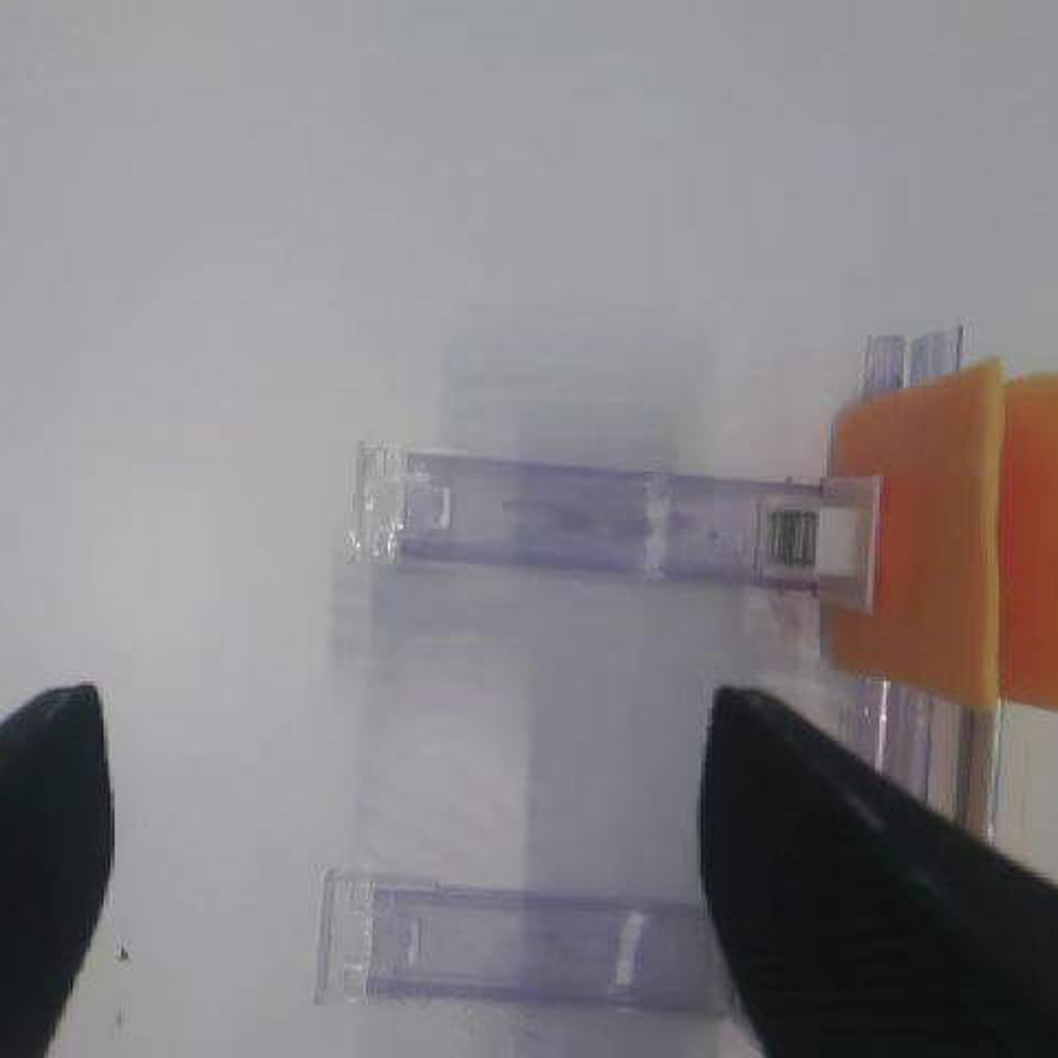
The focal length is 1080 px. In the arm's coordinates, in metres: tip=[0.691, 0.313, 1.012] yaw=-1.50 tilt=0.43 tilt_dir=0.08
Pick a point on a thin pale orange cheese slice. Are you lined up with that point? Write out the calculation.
Thin pale orange cheese slice: at (933, 439)
Going straight down, the gripper lands at: (398, 602)
Offset right in the image ≈ 0.139 m
Offset up in the image ≈ 0.046 m
Image right, in the arm's axes = (cos(yaw), sin(yaw)) = (cos(-1.50), sin(-1.50)) = (0.071, -0.997)
Image up, in the arm's axes = (-sin(yaw), cos(yaw)) = (0.997, 0.071)
Move = offset right × image right + offset up × image up = 0.139 × (0.071, -0.997) + 0.046 × (0.997, 0.071) = (0.056, -0.135) m
Goal = tip + move = (0.691, 0.313) + (0.056, -0.135) = (0.747, 0.178) m
Distance to move = √(0.056² + (-0.135)²) = 0.146 m
Lined up (within 0.02 m)? 0.146 ≥ 0.02, so no
